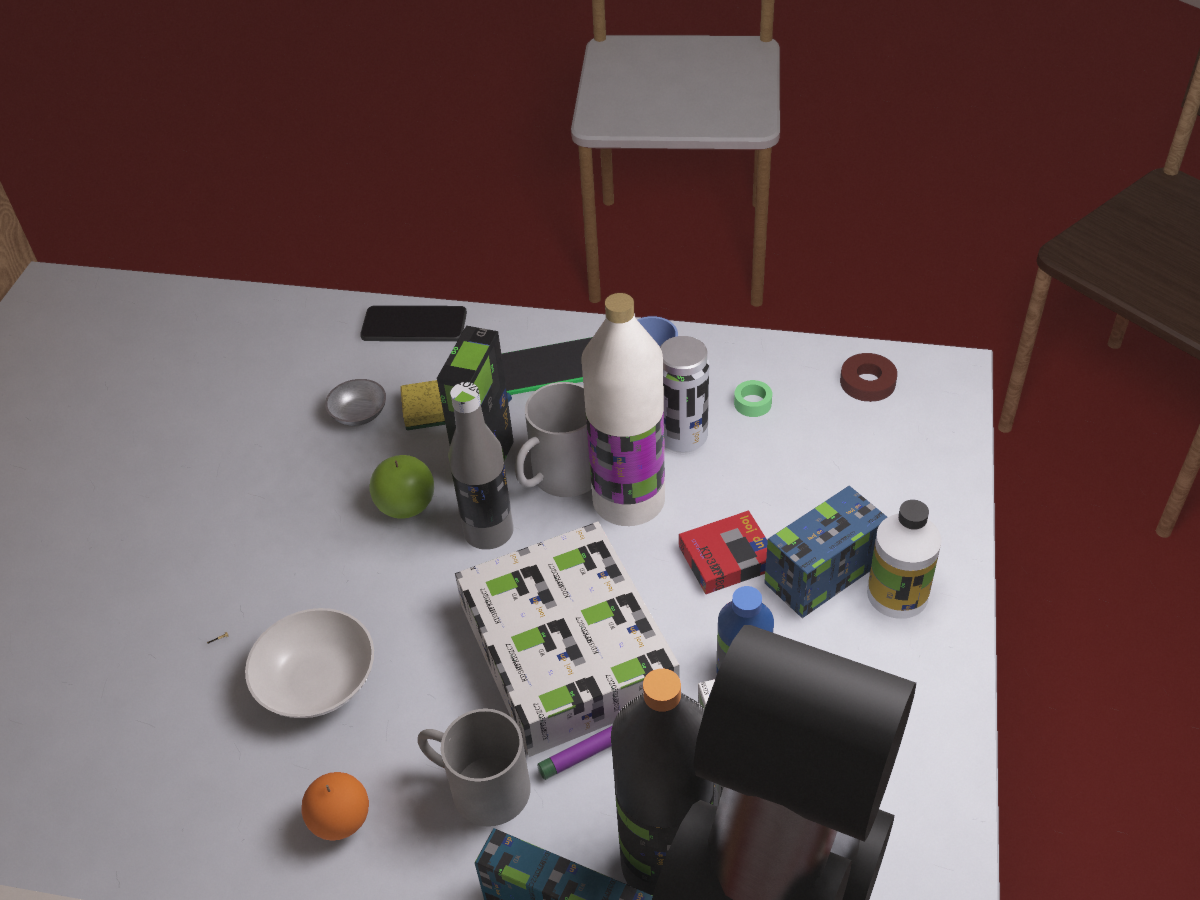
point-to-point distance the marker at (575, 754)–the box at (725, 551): 0.30 m
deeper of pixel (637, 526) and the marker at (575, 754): Pixel (637, 526)
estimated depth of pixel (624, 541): 1.53 m
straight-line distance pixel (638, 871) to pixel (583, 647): 0.25 m
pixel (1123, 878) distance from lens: 2.06 m
